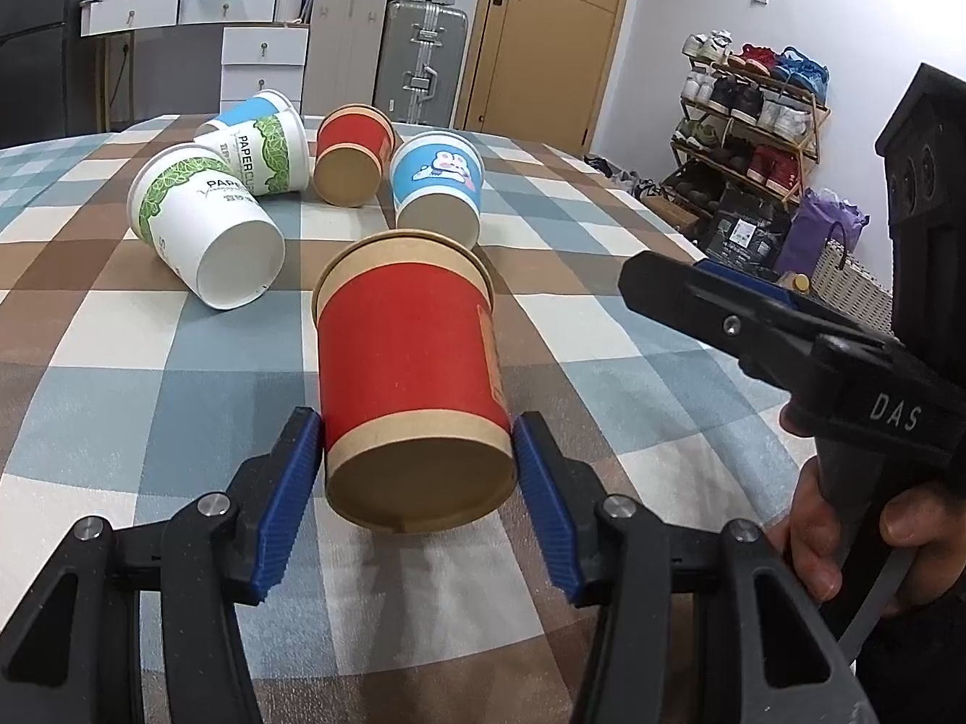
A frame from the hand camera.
Q1. For my lab report, what is the width of the red cup at [418, 445]?
A1. 5.4 cm.

Q2. How far does the camera sit from the red cup at [418, 445]?
A2. 10.4 cm.

